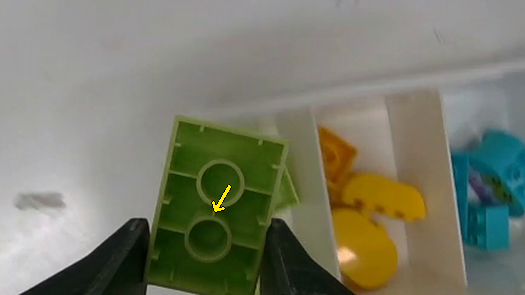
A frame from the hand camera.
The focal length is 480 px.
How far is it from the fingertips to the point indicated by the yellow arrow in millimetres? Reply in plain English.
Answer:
16 mm in a straight line.
